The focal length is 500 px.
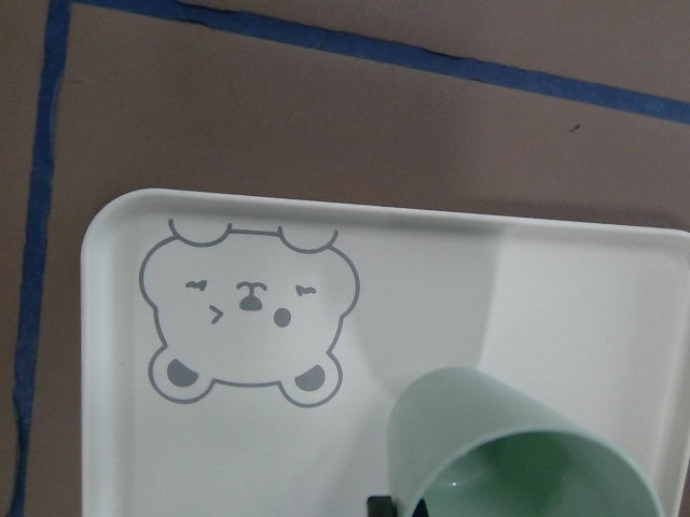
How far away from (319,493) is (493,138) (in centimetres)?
20.0

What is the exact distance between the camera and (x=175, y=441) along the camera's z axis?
246mm

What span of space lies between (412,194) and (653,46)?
13.7 centimetres

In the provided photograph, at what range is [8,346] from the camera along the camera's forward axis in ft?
0.765

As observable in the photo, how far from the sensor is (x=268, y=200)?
22.9 centimetres

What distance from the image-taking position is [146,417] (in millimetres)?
242

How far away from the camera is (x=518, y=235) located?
0.804 feet

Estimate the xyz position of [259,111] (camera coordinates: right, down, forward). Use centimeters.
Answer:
(-4.0, -6.6, 22.7)

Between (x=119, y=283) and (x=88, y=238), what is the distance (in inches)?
0.99

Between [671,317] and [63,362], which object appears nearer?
[63,362]

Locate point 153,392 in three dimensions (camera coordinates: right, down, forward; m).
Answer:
(-0.093, 0.066, 0.240)

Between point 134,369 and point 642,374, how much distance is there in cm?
26.0

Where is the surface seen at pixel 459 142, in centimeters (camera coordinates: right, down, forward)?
(5.4, -5.5, 23.8)

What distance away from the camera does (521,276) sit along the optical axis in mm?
249

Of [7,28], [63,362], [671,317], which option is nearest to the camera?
[7,28]

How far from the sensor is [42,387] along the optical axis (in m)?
0.238

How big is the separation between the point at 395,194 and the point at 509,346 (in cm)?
9.8

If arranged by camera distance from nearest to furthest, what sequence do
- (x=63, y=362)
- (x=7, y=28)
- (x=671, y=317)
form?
(x=7, y=28) → (x=63, y=362) → (x=671, y=317)

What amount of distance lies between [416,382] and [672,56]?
204 mm

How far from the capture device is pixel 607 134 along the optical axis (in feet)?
0.802

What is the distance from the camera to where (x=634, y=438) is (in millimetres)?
271

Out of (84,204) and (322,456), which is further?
(322,456)
